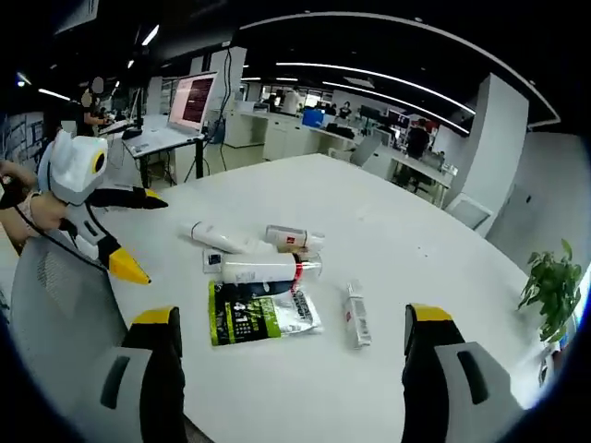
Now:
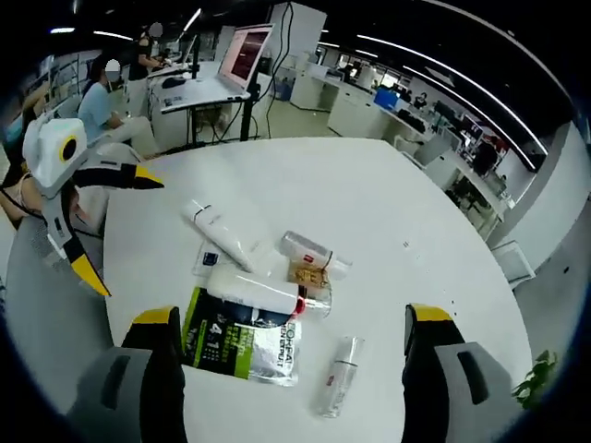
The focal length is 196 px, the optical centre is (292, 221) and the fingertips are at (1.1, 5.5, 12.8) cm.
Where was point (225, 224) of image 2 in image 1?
[218, 231]
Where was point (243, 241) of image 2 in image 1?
[237, 239]
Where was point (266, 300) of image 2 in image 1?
[272, 273]
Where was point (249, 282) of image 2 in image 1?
[254, 265]
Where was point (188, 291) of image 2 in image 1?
[204, 286]
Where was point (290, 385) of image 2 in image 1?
[318, 331]
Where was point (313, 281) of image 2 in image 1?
[301, 252]
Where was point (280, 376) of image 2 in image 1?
[306, 326]
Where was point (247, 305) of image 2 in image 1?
[258, 281]
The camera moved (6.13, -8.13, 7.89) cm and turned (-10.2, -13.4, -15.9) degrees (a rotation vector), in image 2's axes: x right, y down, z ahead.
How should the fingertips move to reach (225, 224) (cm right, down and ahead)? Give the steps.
Same point in image 1: (218, 231)
Lens distortion: small
Corrected for the turn = (218, 231) rotated by (10.2, 13.4, 15.9) degrees = (271, 183)
Disparity in x = 271 - 225 = 46 px
Pixels from centre = 271 - 292 = -21 px
Depth = (focal length × move right - pixels from centre × move ahead) / disparity = (196 × 6.13 - (-21) × 7.89) / 46 = (1201.48 - (-165.69)) / 46 = 1367.17 / 46 = 29.7 cm
Right of the camera ≈ -10.6 cm
Down from the camera ≈ 0.5 cm
From the fingertips = (right, down, depth) - fingertips = (-10.6, 0.5, 29.7) - (1.1, 5.5, 12.8) = (-11.7, -5.0, 16.9) cm
Between the fingers? no
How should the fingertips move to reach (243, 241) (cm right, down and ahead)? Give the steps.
Same point in image 1: (237, 239)
Lens distortion: small
Corrected for the turn = (237, 239) rotated by (10.2, 13.4, 15.9) degrees = (286, 195)
Disparity in y = 195 - 241 = -46 px
Pixels from centre = 195 - 221 = -26 px
Depth = (focal length × move down - pixels from centre × move ahead) / disparity = (196 × (-8.13) - (-26) × 7.89) / (-46) = (-1593.48 - (-205.14)) / (-46) = -1388.34 / (-46) = 30.2 cm
Right of the camera ≈ -7.8 cm
Down from the camera ≈ 3.1 cm
From the fingertips = (right, down, depth) - fingertips = (-7.8, 3.1, 30.2) - (1.1, 5.5, 12.8) = (-8.9, -2.4, 17.4) cm
Between the fingers? no
